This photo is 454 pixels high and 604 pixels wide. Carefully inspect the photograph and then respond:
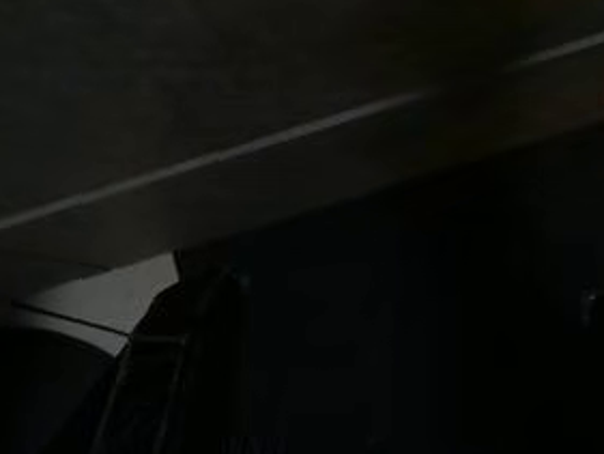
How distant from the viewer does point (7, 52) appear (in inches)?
9.39

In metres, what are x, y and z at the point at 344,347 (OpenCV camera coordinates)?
(0.037, 0.103, 0.746)

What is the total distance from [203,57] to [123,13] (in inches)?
1.99

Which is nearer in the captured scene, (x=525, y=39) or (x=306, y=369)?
(x=525, y=39)

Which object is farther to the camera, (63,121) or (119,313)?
(119,313)

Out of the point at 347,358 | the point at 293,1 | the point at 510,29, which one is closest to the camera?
the point at 293,1

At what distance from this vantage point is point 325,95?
0.371 m

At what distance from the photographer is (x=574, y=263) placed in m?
0.717

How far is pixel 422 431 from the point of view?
0.732 m

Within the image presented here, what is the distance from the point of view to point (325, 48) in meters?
0.308

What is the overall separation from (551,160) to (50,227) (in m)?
0.427

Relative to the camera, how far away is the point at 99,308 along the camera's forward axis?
77.8cm

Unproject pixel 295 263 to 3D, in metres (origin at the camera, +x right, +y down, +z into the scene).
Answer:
(-0.005, 0.031, 0.755)

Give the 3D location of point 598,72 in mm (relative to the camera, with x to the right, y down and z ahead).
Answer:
(172, -90, 485)

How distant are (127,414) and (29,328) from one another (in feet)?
2.448

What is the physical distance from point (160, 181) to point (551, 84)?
0.228 m

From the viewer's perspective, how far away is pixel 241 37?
0.274 m

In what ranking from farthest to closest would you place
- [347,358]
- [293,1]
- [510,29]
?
1. [347,358]
2. [510,29]
3. [293,1]

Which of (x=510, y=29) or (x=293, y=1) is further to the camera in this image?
(x=510, y=29)

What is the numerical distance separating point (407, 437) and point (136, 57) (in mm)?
540

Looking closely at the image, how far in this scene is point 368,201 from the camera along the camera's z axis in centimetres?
74.5

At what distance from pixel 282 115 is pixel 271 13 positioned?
125 mm

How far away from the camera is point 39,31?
0.231 meters
